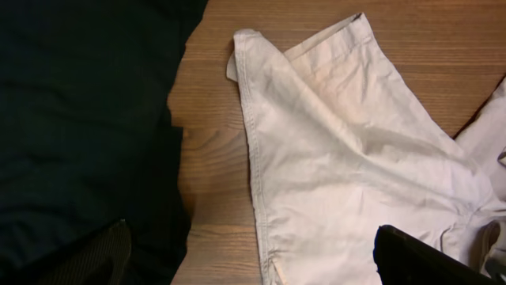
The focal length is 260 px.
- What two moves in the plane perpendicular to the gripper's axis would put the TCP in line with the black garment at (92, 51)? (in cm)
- The gripper should go 19.0 centimeters left and 3.8 centimeters up.
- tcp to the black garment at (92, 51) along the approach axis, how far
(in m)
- Still 0.245 meters.
